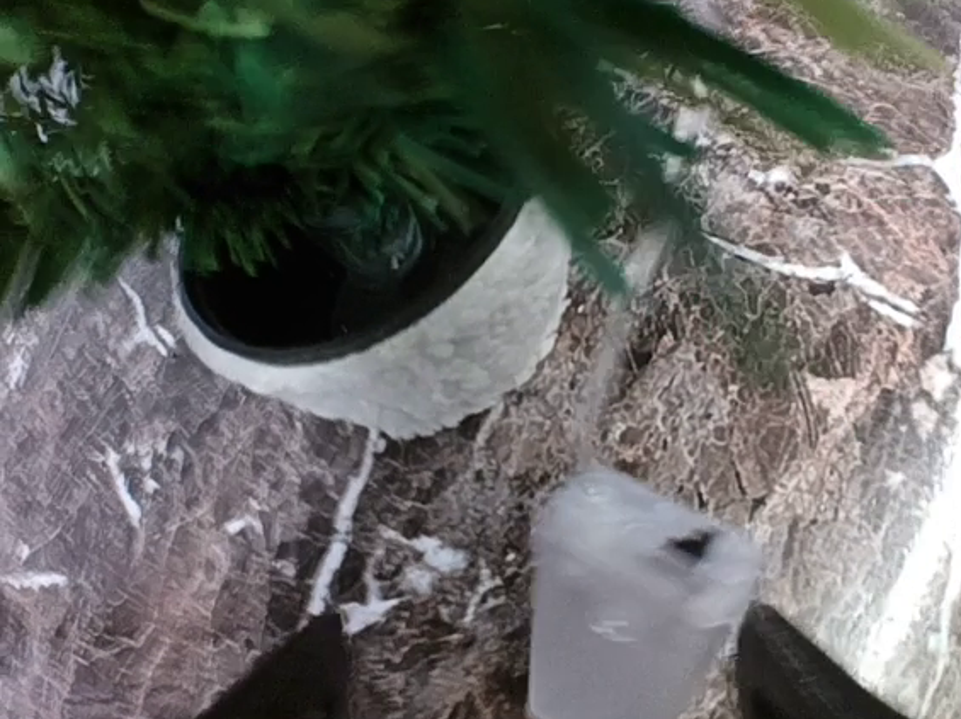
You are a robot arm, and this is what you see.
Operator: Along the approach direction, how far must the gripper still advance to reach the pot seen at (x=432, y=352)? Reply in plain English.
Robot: Measured along the approach axis, the fingertips are short of the pot seen at (x=432, y=352) by 4.7 centimeters.
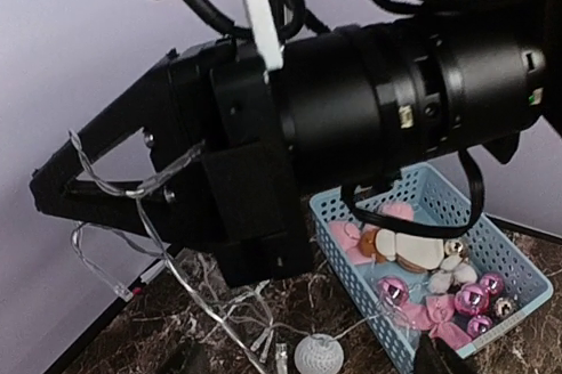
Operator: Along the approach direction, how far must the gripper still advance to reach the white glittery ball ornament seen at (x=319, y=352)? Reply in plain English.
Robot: Measured along the approach axis, the fingertips are short of the white glittery ball ornament seen at (x=319, y=352) by 18.3 centimeters.
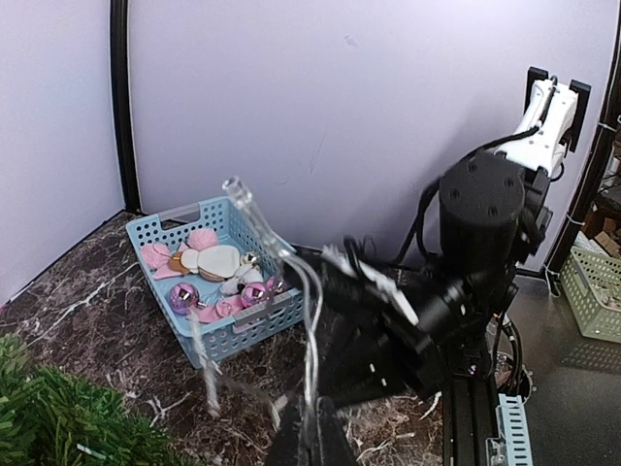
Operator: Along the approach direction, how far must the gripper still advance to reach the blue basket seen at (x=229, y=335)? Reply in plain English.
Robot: Measured along the approach axis, the fingertips are short of the blue basket seen at (x=229, y=335) by 24.2 centimeters.
